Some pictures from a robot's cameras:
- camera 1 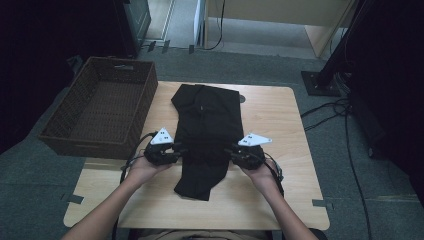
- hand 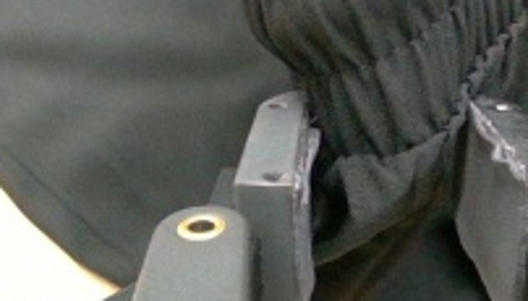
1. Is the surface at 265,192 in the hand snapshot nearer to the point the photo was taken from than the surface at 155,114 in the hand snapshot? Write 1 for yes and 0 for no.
1
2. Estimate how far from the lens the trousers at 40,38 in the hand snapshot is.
206mm.
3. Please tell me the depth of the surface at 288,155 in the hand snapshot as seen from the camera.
85mm, roughly.
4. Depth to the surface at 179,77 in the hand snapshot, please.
That's 197mm.
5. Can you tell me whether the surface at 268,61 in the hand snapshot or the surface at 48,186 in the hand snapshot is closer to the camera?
That's the surface at 48,186 in the hand snapshot.
